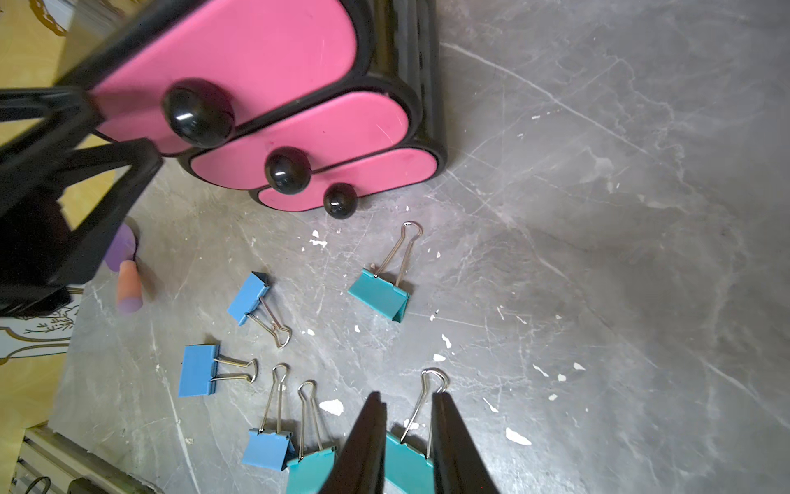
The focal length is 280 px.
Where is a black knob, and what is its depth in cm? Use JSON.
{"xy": [196, 105], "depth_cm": 13.5}
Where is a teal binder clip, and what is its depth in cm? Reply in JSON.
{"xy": [377, 292], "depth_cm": 24.1}
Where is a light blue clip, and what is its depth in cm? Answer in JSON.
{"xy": [270, 451], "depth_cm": 24.9}
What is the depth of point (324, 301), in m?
0.278
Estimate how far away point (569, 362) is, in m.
0.188
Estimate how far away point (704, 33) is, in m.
0.194
